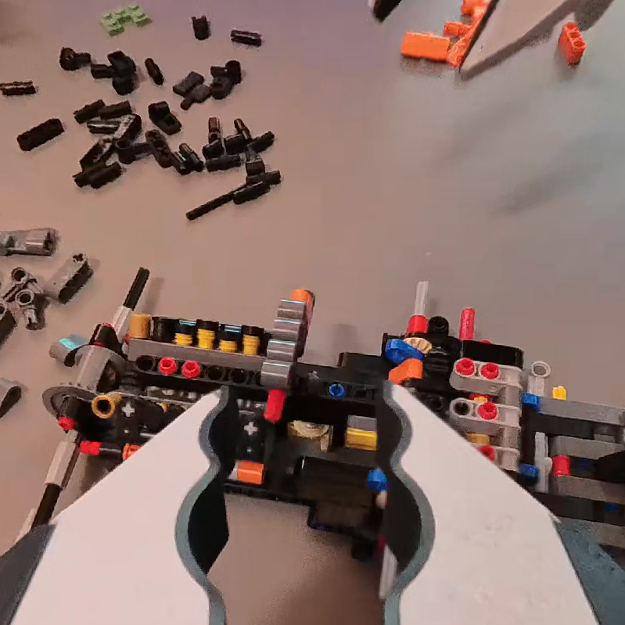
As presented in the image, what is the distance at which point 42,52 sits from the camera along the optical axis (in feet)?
1.241

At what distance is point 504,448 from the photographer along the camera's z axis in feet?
0.618

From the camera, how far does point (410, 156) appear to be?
0.328 meters

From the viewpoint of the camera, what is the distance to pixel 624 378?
247mm

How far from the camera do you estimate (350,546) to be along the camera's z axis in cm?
20.2

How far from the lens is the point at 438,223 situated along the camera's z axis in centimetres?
30.0

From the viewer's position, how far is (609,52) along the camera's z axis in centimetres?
38.0

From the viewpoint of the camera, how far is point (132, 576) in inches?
3.05
